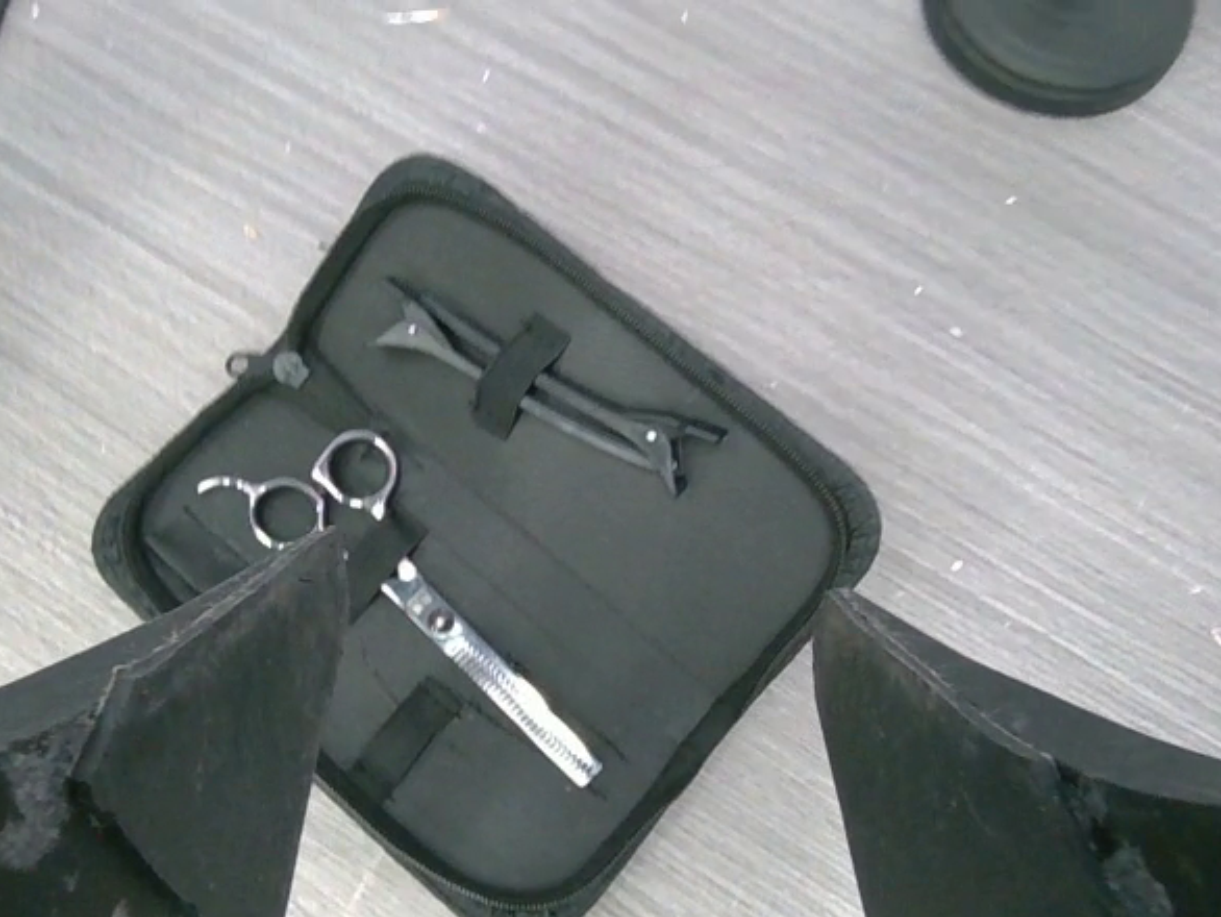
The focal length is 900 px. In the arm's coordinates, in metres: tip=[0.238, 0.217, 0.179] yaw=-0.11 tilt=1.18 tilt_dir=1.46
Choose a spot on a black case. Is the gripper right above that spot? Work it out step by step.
Black case: at (642, 592)
Going straight down, the gripper lands at: (576, 691)
Error right in the picture: about 0.023 m
Error up in the picture: about 0.033 m
Picture right, in the arm's axes = (cos(yaw), sin(yaw)) = (cos(-0.11), sin(-0.11)) = (0.994, -0.110)
Picture up, in the arm's axes = (-sin(yaw), cos(yaw)) = (0.110, 0.994)
Move = error right * picture right + error up * picture up = 0.023 * (0.994, -0.110) + 0.033 * (0.110, 0.994) = (0.026, 0.030) m
New position = tip + move = (0.238, 0.217) + (0.026, 0.030) = (0.264, 0.247) m
Length of the move = sqrt(0.026^2 + 0.030^2) = 0.040 m
Lined up (within 0.02 m)? 0.040 >= 0.02, so no
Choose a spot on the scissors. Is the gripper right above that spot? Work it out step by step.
Scissors: at (411, 592)
Going straight down, the gripper lands at: (576, 691)
Error right in the picture: about -0.056 m
Error up in the picture: about 0.032 m
Picture right, in the arm's axes = (cos(yaw), sin(yaw)) = (cos(-0.11), sin(-0.11)) = (0.994, -0.110)
Picture up, in the arm's axes = (-sin(yaw), cos(yaw)) = (0.110, 0.994)
Move = error right * picture right + error up * picture up = -0.056 * (0.994, -0.110) + 0.032 * (0.110, 0.994) = (-0.052, 0.038) m
New position = tip + move = (0.238, 0.217) + (-0.052, 0.038) = (0.186, 0.255) m
Length of the move = sqrt((-0.052)^2 + 0.038^2) = 0.064 m
Lined up (within 0.02 m)? 0.064 >= 0.02, so no
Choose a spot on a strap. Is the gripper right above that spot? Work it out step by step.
Strap: at (532, 349)
Going straight down, the gripper lands at: (576, 691)
Error right in the picture: about -0.014 m
Error up in the picture: about 0.108 m
Picture right, in the arm's axes = (cos(yaw), sin(yaw)) = (cos(-0.11), sin(-0.11)) = (0.994, -0.110)
Picture up, in the arm's axes = (-sin(yaw), cos(yaw)) = (0.110, 0.994)
Move = error right * picture right + error up * picture up = -0.014 * (0.994, -0.110) + 0.108 * (0.110, 0.994) = (-0.002, 0.109) m
New position = tip + move = (0.238, 0.217) + (-0.002, 0.109) = (0.236, 0.326) m
Length of the move = sqrt((-0.002)^2 + 0.109^2) = 0.109 m
Lined up (within 0.02 m)? 0.109 >= 0.02, so no
